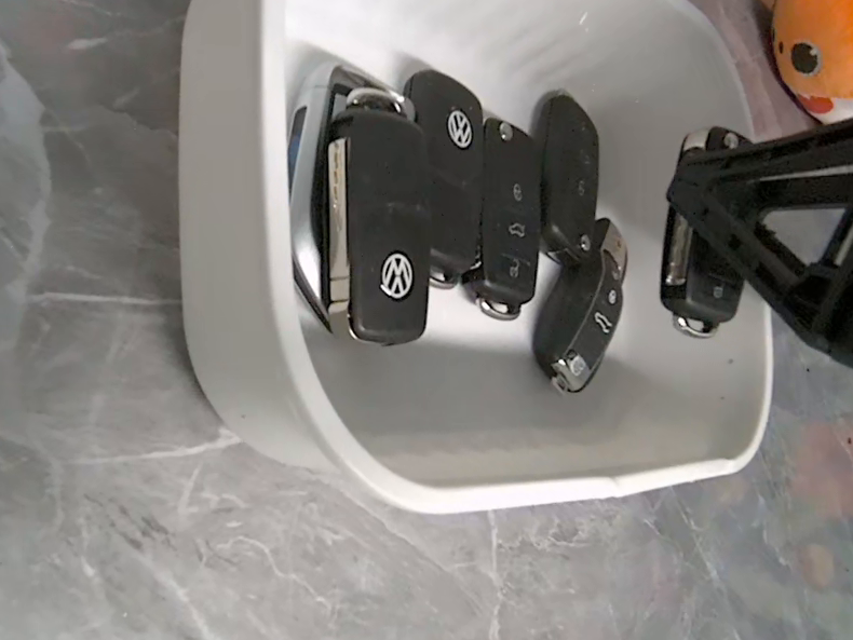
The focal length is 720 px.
Suppose the frame gets spun around a half turn. Would the black VW key at (376, 252) then be to the left or right of the black car key at (585, 305)?
Answer:
Right
If the black VW key at (376, 252) stays put and the black car key at (585, 305) is nudged so they touch, which way is the black car key at (585, 305) nudged, left or right, as the camera sees it?
Answer:
Left
